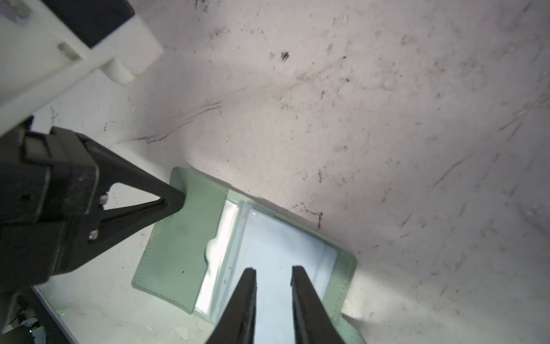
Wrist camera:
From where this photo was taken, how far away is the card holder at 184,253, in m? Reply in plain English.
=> The card holder at 184,253 is at a depth of 0.169 metres.
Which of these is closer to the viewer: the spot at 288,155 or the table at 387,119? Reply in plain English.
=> Of the two, the spot at 288,155 and the table at 387,119, the one nearest the camera is the table at 387,119.
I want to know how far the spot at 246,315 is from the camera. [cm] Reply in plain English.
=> Along the camera's viewing axis, the spot at 246,315 is 7.0 centimetres out.
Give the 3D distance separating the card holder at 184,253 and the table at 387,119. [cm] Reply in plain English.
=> As the crow flies, the card holder at 184,253 to the table at 387,119 is 18.2 centimetres.
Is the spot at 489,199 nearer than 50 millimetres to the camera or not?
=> No.
